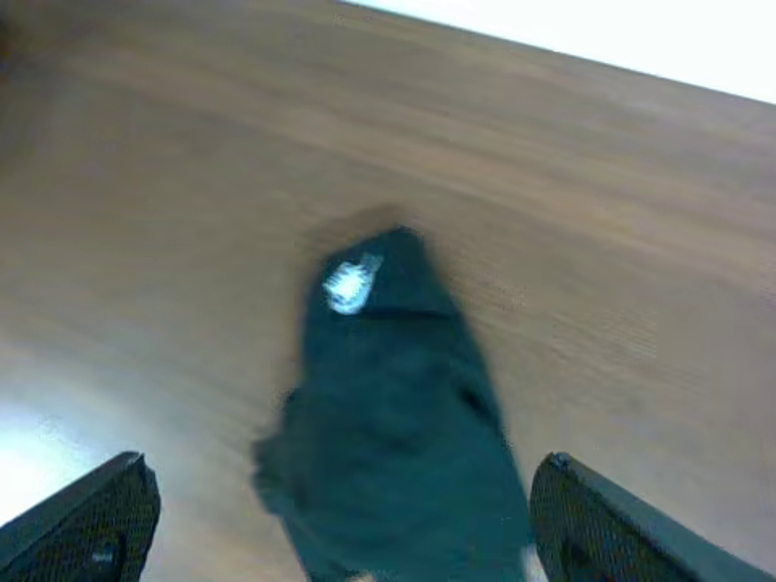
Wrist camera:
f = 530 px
If the end effector travels 9.3 centimeters straight along where it's pointed, does it stop short of the black garment at pixel x=387, y=482? (yes/no)
=> Yes
How far to go forward till I'm level with the small white logo, in cm?
=> 27.9 centimeters
Would you need to slide right to line up with the black garment at pixel x=387, y=482? (yes/no)
=> Yes
Up-down offset from the TCP line to the black garment at pixel x=387, y=482, per the wrist camera, in cm?
=> Down: 18.0 centimeters
